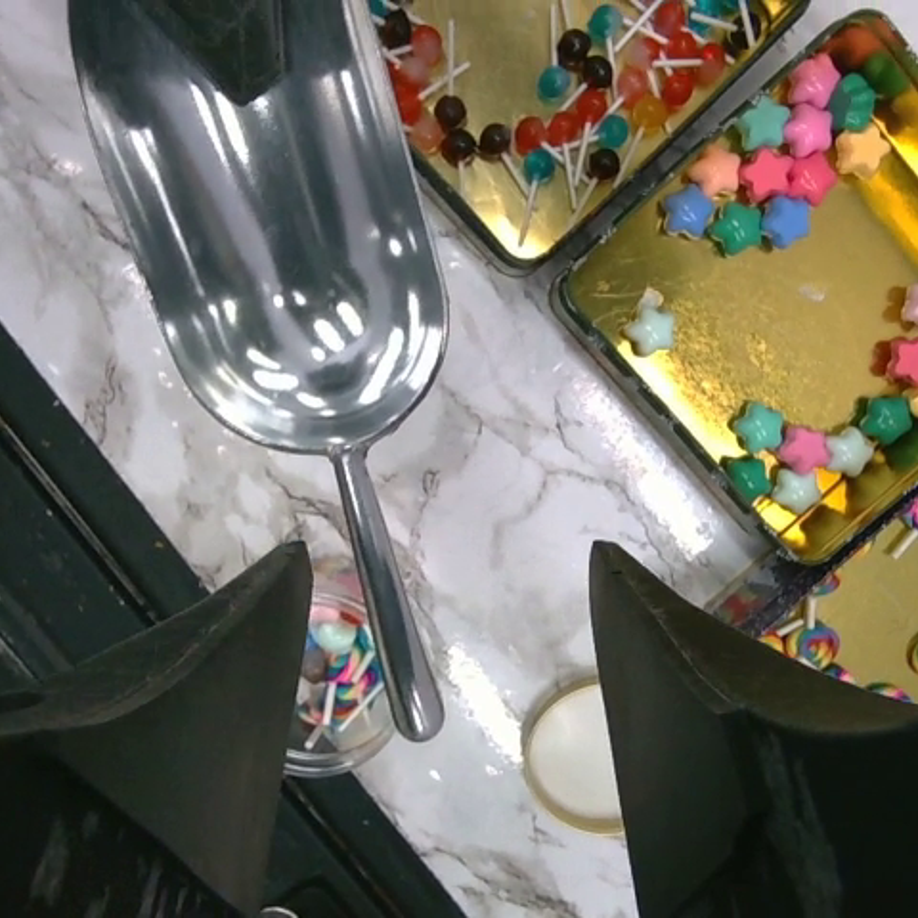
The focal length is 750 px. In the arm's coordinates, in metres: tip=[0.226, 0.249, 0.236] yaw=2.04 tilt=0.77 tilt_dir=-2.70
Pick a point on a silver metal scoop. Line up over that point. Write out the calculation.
Silver metal scoop: pixel (272, 215)
Going straight down, the gripper lands at: (450, 458)
Offset right in the picture: about -0.035 m
Offset up in the picture: about 0.070 m
Picture right, in the arm's axes = (cos(yaw), sin(yaw)) = (cos(2.04), sin(2.04)) = (-0.452, 0.892)
Picture up, in the arm's axes = (-sin(yaw), cos(yaw)) = (-0.892, -0.452)
Move = offset right * picture right + offset up * picture up = -0.035 * (-0.452, 0.892) + 0.070 * (-0.892, -0.452) = (-0.047, -0.063) m
Target = tip + move = (0.226, 0.249) + (-0.047, -0.063) = (0.179, 0.186) m
Length of the move = sqrt((-0.047)^2 + (-0.063)^2) = 0.079 m
Lined up before moving (within 0.02 m)? 0.079 >= 0.02, so no
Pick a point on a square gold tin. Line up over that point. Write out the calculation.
Square gold tin: pixel (783, 329)
Going straight down, the gripper lands at: (450, 458)
Offset right in the picture: about 0.160 m
Offset up in the picture: about 0.062 m
Picture right, in the arm's axes = (cos(yaw), sin(yaw)) = (cos(2.04), sin(2.04)) = (-0.452, 0.892)
Picture up, in the arm's axes = (-sin(yaw), cos(yaw)) = (-0.892, -0.452)
Move = offset right * picture right + offset up * picture up = 0.160 * (-0.452, 0.892) + 0.062 * (-0.892, -0.452) = (-0.128, 0.115) m
Target = tip + move = (0.226, 0.249) + (-0.128, 0.115) = (0.098, 0.364) m
Length of the move = sqrt((-0.128)^2 + 0.115^2) = 0.172 m
Lined up before moving (within 0.02 m)? 0.172 >= 0.02, so no
